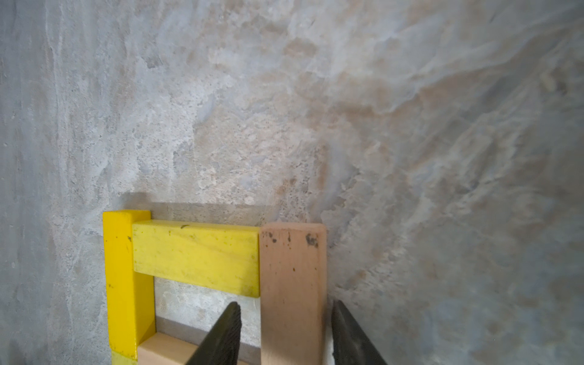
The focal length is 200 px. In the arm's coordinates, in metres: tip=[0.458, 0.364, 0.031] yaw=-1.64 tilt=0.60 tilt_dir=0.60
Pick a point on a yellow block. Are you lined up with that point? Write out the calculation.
Yellow block: at (128, 285)
Going straight down, the gripper lands at: (284, 310)
Error right in the image ≈ -0.107 m
Error up in the image ≈ -0.006 m (measured parallel to the ground, though from here the point appears above the landing spot)
Image right, in the arm's axes = (cos(yaw), sin(yaw)) = (cos(-1.64), sin(-1.64)) = (-0.069, -0.998)
Image up, in the arm's axes = (-sin(yaw), cos(yaw)) = (0.998, -0.069)
Move = error right * image right + error up * image up = -0.107 * (-0.069, -0.998) + (-0.006) * (0.998, -0.069) = (0.001, 0.107) m
New position = tip + move = (0.458, 0.364) + (0.001, 0.107) = (0.459, 0.471) m
Length of the move = sqrt(0.001^2 + 0.107^2) = 0.107 m
Lined up (within 0.02 m)? 0.107 >= 0.02, so no
